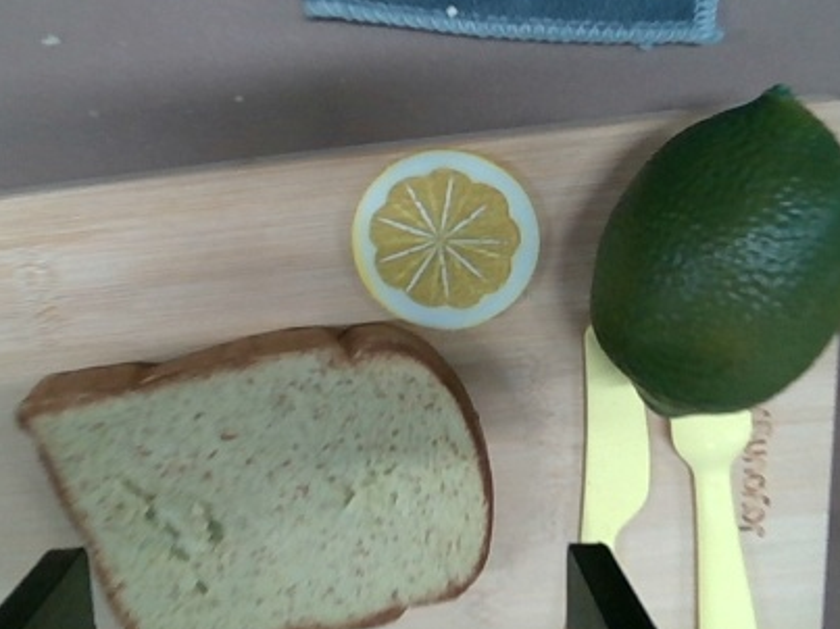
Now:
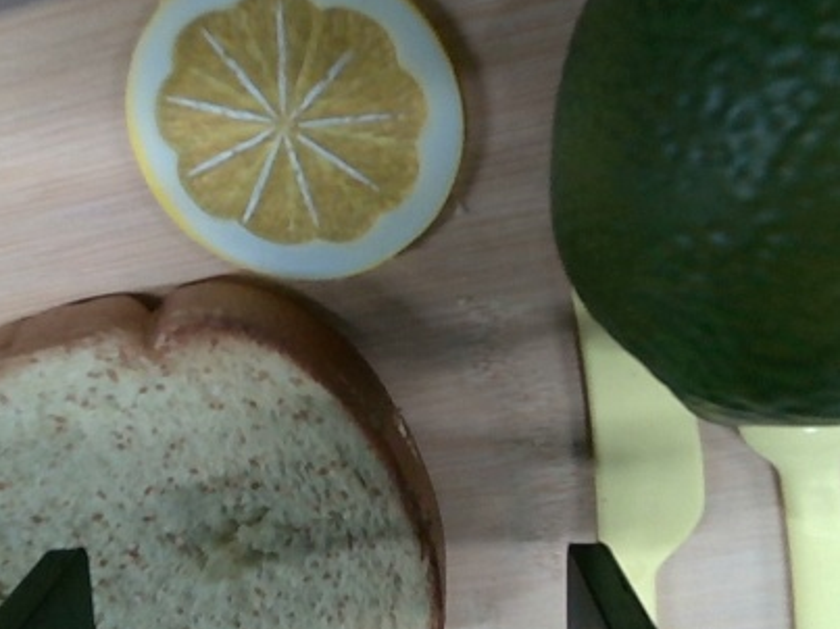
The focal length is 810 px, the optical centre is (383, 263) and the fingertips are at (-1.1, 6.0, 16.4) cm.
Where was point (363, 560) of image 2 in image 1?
[448, 502]
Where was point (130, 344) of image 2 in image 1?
[338, 354]
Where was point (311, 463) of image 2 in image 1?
[428, 436]
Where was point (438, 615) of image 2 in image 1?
[486, 544]
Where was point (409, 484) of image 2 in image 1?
[483, 455]
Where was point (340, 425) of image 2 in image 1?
[451, 413]
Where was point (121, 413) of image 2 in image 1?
[322, 396]
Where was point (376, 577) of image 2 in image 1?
[454, 515]
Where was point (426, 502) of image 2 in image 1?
[489, 470]
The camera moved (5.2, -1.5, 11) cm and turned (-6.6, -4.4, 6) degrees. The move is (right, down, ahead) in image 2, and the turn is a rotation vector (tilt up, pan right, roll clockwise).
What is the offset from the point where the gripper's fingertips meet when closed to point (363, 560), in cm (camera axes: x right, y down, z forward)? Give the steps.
Same point in image 1: (448, 502)
Lens distortion: small
With the camera's turn undone = (448, 502) rotated by (6.6, 4.4, -6) degrees = (528, 394)
Shift in y = 394 - 560 = -166 px
Pixels from centre = 394 - 263 = 131 px
Depth = (focal length * move down - pixels from centre * move ahead) / shift = (810 * (-1.5) - 131 * 11) / (-166) = (-1215 - 1441) / (-166) = -2656 / (-166) = 16.0 cm
Right of the camera = (x - centre x) * depth / focal length = (363 - 383) * 16.0 / 810 = -0.4 cm
Down from the camera = (y - centre y) * depth / focal length = (560 - 263) * 16.0 / 810 = 5.9 cm
Offset = (right, down, depth) - fingertips = (-0.4, 5.9, 16.0) - (-1.1, 6.0, 16.4) = (0.7, -0.1, -0.4) cm
Between the fingers? yes
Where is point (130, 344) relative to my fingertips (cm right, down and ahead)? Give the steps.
Same point in image 1: (338, 354)
Lens distortion: small
With the camera's turn undone = (338, 354) rotated by (6.6, 4.4, -6) degrees = (405, 261)
Shift in x = 405 - 130 = 275 px
Pixels from centre = 405 - 383 = 22 px
Depth = (focal length * move right - pixels from centre * move ahead) / shift = (810 * 5.2 - 22 * 11) / 275 = (4212 - 242) / 275 = 3970 / 275 = 14.4 cm
Right of the camera = (x - centre x) * depth / focal length = (130 - 383) * 14.4 / 810 = -4.5 cm
Down from the camera = (y - centre y) * depth / focal length = (344 - 263) * 14.4 / 810 = 1.4 cm
Offset = (right, down, depth) - fingertips = (-4.5, 1.4, 14.4) - (-1.1, 6.0, 16.4) = (-3.4, -4.6, -2.0) cm
Between the fingers? no
